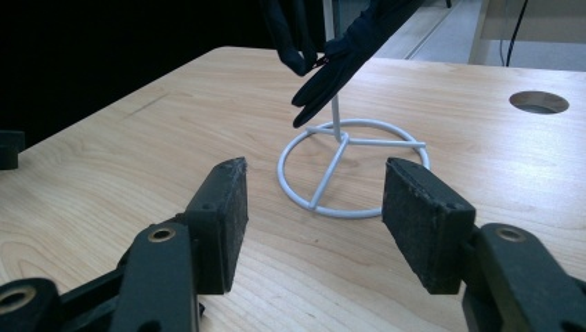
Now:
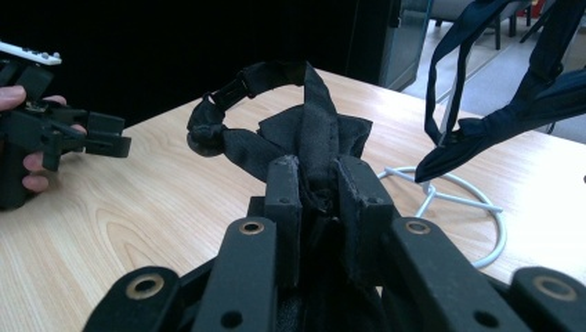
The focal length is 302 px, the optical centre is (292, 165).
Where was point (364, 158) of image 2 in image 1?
[287, 123]
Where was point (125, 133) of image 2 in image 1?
[35, 148]
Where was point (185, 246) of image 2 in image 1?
[87, 250]
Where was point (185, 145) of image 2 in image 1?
[101, 147]
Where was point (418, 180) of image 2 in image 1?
[296, 119]
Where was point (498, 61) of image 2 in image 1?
[451, 18]
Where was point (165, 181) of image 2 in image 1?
[73, 188]
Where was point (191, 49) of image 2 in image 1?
[132, 57]
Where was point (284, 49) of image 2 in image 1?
[232, 41]
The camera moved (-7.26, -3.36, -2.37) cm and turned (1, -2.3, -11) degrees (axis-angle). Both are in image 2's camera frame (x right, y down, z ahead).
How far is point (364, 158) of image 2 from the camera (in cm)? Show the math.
In image 1: (287, 123)
Lens distortion: small
Corrected for the turn = (287, 123) rotated by (-1, 2.3, 11) degrees = (307, 129)
Shift in x = 307 − 364 = -57 px
Pixels from centre = 307 − 292 = 15 px
Depth = (focal length × move right − pixels from centre × move ahead) / shift = (302 × (-7.26) − 15 × (-2.37)) / (-57) = (-2192.52 − (-35.55)) / (-57) = -2156.97 / (-57) = 37.8 cm
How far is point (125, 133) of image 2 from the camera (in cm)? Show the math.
In image 1: (35, 148)
Lens distortion: small
Corrected for the turn = (35, 148) rotated by (-1, 2.3, 11) degrees = (63, 108)
Shift in x = 63 − 125 = -62 px
Pixels from centre = 63 − 292 = -229 px
Depth = (focal length × move right − pixels from centre × move ahead) / shift = (302 × (-7.26) − (-229) × (-2.37)) / (-62) = (-2192.52 − 542.73) / (-62) = -2735.25 / (-62) = 44.1 cm
